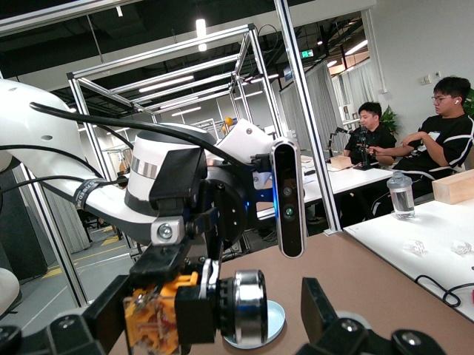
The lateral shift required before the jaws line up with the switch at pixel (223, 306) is 0.1 inches right.
